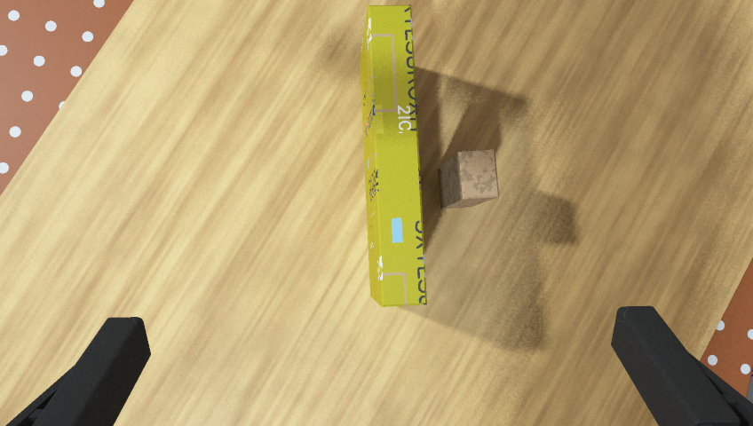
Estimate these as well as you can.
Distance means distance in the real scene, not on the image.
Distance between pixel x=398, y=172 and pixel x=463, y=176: 3.4 cm
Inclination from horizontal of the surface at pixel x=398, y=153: 0 degrees
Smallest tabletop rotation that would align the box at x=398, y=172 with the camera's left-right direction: 87 degrees
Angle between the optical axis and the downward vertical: 6 degrees
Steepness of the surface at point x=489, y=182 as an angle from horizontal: 0 degrees
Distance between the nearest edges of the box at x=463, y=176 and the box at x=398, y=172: 2.0 cm
